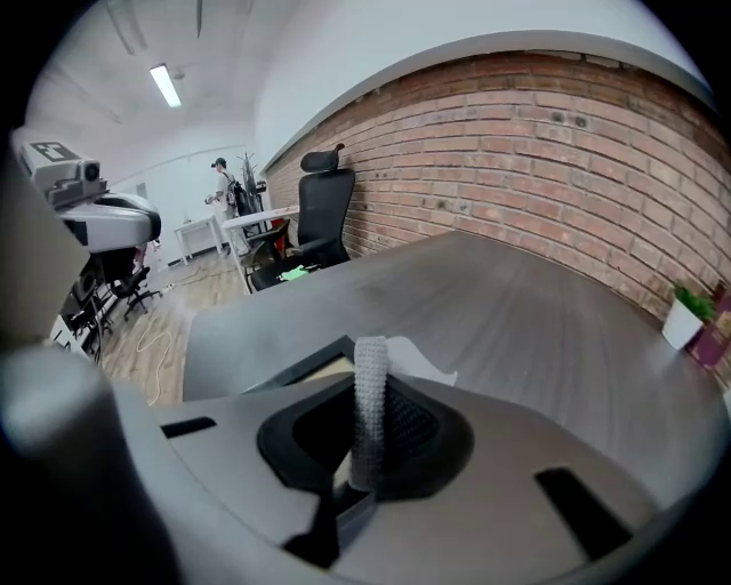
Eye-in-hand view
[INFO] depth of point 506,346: 6 in
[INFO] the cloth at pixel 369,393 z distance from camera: 3 in
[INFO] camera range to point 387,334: 7 in
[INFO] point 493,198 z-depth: 19 in
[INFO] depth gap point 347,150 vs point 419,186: 10 in
